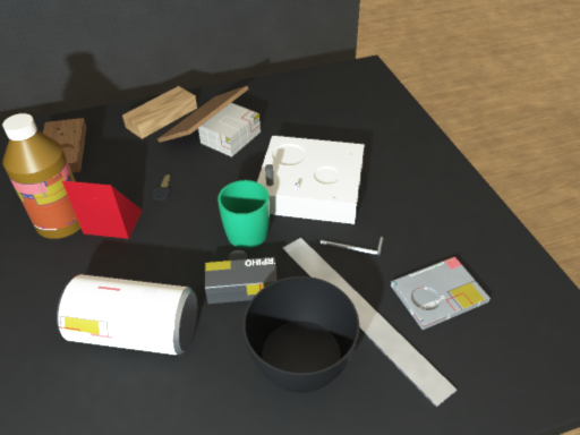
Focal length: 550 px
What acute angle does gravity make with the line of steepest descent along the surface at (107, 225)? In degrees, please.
Around 0 degrees

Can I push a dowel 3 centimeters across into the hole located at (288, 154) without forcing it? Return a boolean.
True

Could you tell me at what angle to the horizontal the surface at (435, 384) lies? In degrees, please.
Around 0 degrees

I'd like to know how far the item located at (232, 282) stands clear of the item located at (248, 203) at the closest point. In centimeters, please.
Around 4 centimeters

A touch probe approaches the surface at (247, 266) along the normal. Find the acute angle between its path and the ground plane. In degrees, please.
Around 90 degrees

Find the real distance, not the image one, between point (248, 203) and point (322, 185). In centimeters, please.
Around 9 centimeters

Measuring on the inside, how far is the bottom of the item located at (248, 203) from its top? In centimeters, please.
Around 6 centimeters

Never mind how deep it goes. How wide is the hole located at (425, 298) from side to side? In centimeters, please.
Around 3 centimeters

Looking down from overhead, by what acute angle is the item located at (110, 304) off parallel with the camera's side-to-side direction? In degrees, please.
Around 9 degrees

